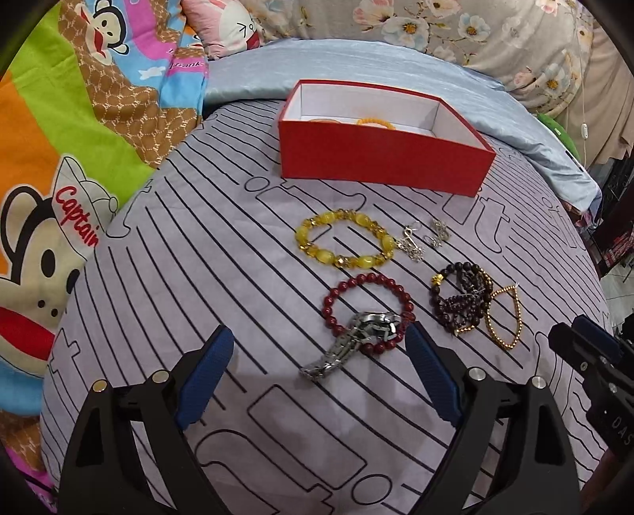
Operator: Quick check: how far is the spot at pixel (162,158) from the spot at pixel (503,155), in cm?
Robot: approx. 62.1 cm
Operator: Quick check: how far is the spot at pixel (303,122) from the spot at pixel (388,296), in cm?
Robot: approx. 16.2 cm
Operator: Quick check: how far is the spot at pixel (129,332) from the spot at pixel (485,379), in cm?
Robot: approx. 22.1 cm
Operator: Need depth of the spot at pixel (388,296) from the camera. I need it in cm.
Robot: approx. 17.5 cm
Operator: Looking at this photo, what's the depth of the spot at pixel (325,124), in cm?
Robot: approx. 19.1 cm
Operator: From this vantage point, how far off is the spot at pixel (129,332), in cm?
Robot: approx. 14.2 cm
